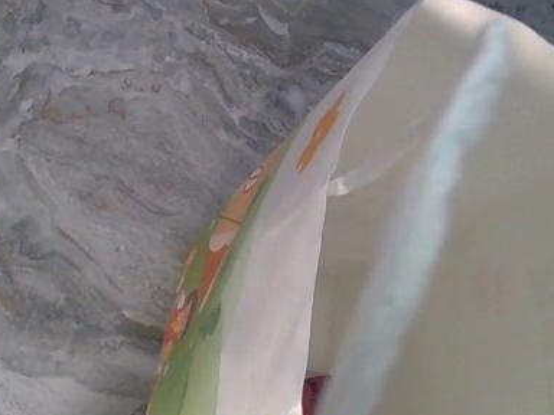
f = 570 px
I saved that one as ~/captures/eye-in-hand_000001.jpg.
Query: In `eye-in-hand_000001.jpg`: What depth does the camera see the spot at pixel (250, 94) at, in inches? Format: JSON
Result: {"result_in": 17.5}
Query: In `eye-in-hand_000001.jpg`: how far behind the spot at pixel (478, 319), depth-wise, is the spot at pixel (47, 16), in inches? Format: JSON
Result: {"result_in": 5.5}
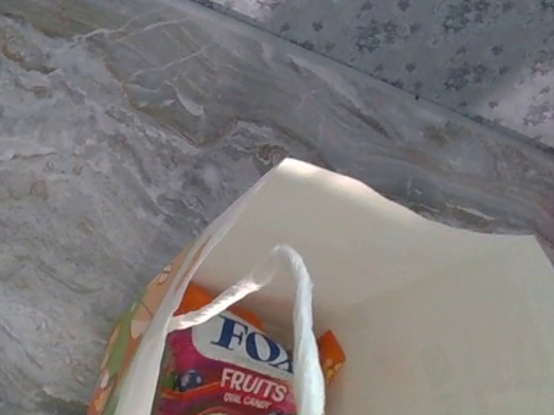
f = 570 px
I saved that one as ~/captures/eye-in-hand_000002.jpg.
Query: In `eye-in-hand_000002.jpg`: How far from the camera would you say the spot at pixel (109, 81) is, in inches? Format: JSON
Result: {"result_in": 18.8}
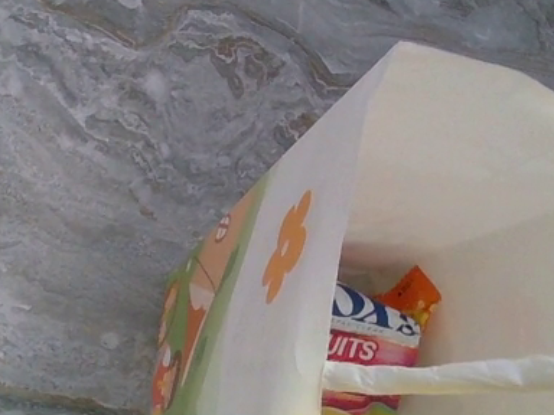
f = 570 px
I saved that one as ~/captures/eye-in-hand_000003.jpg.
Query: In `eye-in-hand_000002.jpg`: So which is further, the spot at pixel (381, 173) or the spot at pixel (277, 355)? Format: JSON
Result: {"result": "spot at pixel (381, 173)"}
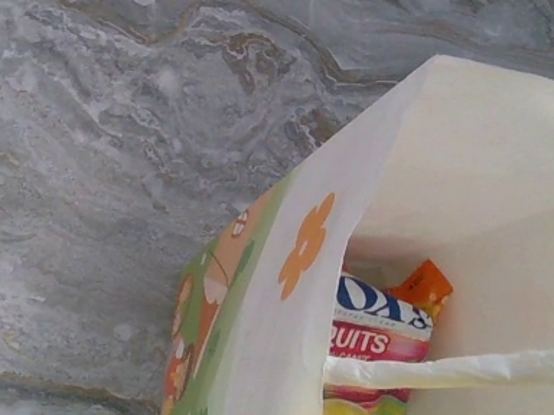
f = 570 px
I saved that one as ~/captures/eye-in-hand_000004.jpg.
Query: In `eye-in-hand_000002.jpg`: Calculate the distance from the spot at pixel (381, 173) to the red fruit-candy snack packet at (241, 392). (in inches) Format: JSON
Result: {"result_in": 12.4}
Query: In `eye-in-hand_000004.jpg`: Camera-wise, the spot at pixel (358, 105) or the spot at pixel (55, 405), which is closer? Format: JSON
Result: {"result": "spot at pixel (55, 405)"}
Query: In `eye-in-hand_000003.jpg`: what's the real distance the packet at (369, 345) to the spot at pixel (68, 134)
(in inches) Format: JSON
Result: {"result_in": 8.8}
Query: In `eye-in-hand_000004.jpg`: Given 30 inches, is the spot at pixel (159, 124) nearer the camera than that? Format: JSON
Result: {"result": true}
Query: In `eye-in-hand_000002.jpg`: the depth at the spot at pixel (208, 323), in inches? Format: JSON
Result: {"result_in": 12.2}
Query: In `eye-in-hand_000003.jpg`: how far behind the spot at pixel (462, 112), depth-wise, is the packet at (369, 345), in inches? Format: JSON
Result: {"result_in": 4.3}
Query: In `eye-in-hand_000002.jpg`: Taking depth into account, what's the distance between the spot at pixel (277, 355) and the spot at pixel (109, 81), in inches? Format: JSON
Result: {"result_in": 11.1}
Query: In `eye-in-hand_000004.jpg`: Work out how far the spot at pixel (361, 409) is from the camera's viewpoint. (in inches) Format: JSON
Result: {"result_in": 11.3}
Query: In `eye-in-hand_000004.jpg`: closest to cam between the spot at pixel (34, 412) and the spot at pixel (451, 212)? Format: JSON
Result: {"result": "spot at pixel (451, 212)"}
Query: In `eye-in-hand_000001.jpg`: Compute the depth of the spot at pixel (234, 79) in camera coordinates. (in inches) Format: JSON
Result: {"result_in": 17.5}
